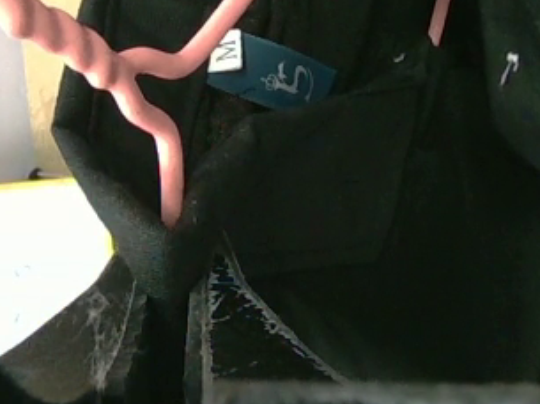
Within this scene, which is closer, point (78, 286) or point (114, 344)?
point (114, 344)

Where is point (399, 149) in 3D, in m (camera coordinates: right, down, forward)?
(0.036, -0.015, 0.194)

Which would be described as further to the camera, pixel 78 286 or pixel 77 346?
pixel 78 286

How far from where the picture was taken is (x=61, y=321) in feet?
0.30

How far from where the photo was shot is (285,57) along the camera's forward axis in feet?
0.53

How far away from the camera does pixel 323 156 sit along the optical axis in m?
0.17

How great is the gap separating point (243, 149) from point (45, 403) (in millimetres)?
104

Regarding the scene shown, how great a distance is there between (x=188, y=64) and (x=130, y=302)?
48mm

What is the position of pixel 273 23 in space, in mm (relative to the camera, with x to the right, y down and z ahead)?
(1, -44, 169)

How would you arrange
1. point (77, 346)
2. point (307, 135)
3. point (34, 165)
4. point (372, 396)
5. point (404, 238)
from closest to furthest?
point (372, 396) → point (77, 346) → point (307, 135) → point (404, 238) → point (34, 165)

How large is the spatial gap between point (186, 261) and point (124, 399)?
0.05m

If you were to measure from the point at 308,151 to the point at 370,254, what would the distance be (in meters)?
0.04

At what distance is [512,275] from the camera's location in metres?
0.23

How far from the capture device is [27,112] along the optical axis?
0.74m

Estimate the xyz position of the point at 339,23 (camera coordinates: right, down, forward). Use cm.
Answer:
(1.8, -4.8, 18.2)

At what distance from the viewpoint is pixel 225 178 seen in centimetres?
13.2

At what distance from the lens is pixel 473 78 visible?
8.18 inches

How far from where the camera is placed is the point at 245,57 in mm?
155

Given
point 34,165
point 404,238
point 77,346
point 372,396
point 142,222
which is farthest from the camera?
point 34,165

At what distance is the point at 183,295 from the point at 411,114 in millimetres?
111

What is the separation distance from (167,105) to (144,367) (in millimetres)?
60

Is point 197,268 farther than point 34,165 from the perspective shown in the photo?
No

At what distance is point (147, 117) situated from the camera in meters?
0.12
